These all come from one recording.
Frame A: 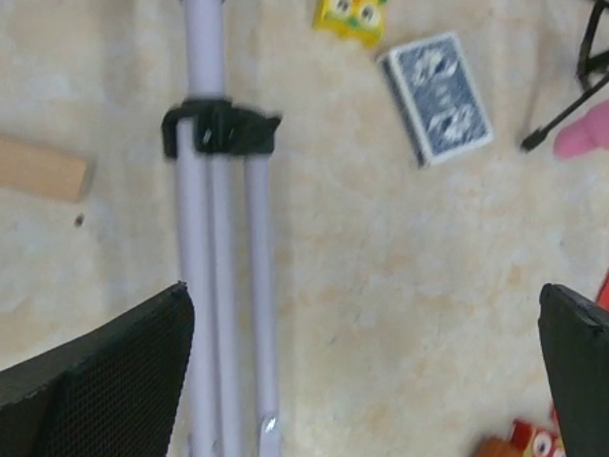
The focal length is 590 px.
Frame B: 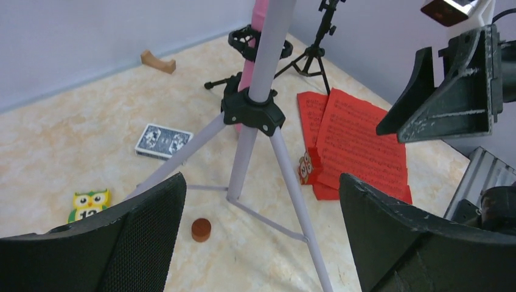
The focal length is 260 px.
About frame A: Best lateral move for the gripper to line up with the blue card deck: right.
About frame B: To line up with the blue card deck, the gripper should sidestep left.
